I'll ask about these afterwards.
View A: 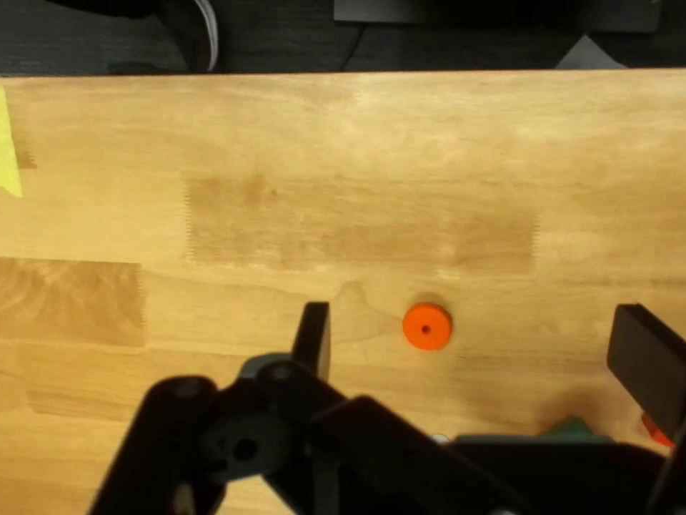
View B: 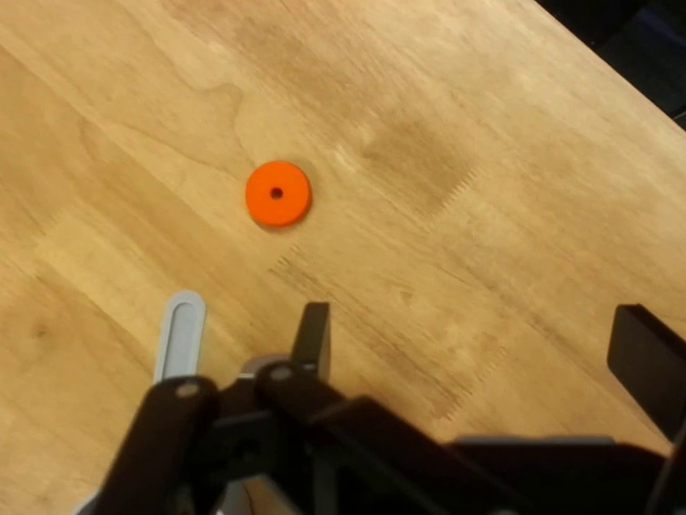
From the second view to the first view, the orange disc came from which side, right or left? Left.
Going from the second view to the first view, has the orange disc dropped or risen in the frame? Dropped.
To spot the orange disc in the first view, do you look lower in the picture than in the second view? Yes.
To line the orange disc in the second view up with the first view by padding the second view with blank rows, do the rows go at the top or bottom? Top.
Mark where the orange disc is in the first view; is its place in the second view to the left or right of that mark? Left.
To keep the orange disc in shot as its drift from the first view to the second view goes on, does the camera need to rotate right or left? Left.
